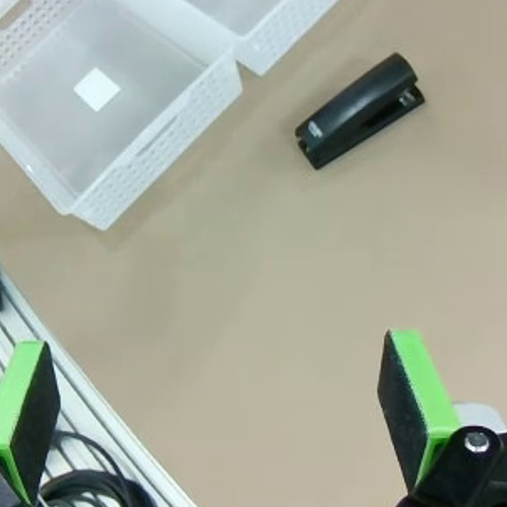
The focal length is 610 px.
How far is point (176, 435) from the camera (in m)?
0.47
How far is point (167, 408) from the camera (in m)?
0.48
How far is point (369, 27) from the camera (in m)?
0.58
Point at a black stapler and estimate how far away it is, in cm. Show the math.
Pixel: (383, 96)
Endpoints: (299, 148), (414, 74)
Span in pixels = √((414 - 299)² + (148 - 74)²) = 137 px
Physical span ≈ 11.6 cm
Depth = focal length × physical span / span in pixels = 610 × 11.6 / 137 = 51.6 cm
